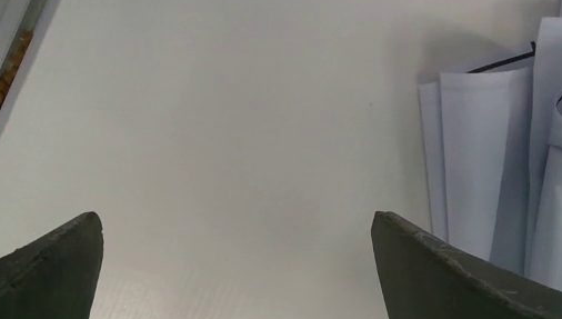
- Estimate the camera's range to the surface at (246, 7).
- 25.3 centimeters
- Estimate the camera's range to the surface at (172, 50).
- 24.6 centimeters
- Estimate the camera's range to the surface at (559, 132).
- 30.7 centimeters
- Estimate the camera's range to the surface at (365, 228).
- 28.3 centimeters
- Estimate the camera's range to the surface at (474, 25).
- 28.7 centimeters
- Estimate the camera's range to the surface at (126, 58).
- 24.0 centimeters
